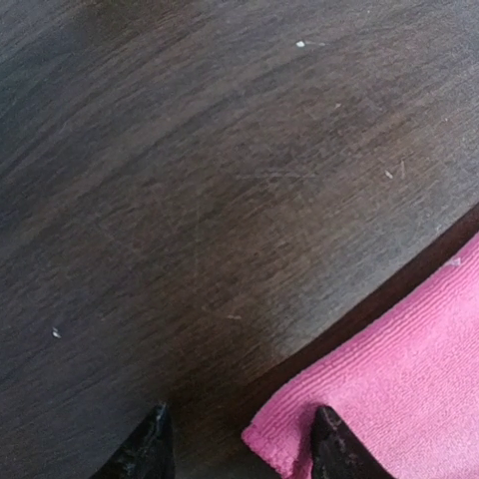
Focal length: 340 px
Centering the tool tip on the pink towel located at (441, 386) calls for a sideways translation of 0.07 m to the right.
